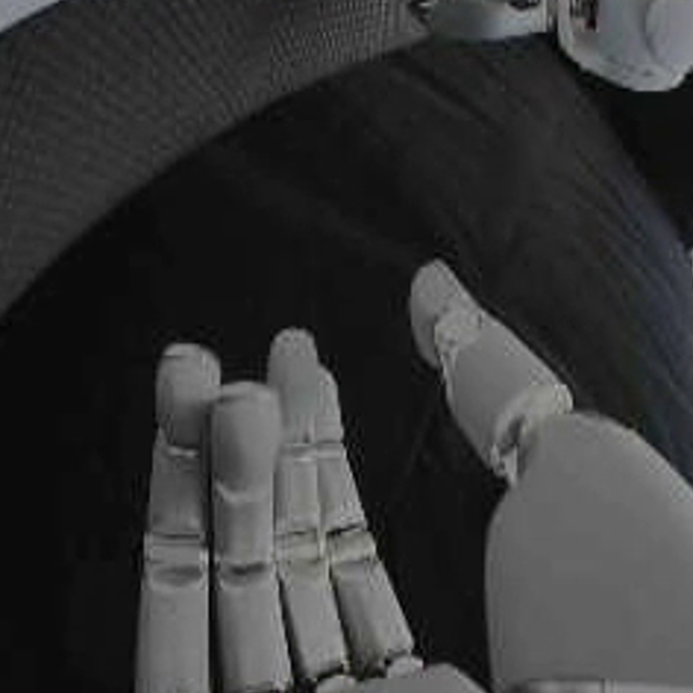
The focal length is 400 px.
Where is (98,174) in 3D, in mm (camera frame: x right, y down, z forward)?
(-175, -101, 250)

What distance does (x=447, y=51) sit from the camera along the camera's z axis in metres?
1.39

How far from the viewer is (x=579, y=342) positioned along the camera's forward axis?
3.731 feet

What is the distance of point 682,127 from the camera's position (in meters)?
1.88

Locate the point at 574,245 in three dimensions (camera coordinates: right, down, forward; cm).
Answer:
(83.1, -33.6, 131.7)

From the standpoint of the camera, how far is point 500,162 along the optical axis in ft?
4.14

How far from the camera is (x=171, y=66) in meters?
0.25

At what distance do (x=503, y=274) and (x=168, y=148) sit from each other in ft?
3.16

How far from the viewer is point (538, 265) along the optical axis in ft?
3.82

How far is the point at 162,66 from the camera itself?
244mm

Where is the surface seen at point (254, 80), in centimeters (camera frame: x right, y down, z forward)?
(-9.2, -20.1, 35.1)

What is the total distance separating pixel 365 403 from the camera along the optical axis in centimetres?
70.0

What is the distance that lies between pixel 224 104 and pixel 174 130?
58 mm

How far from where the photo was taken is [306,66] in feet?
1.35
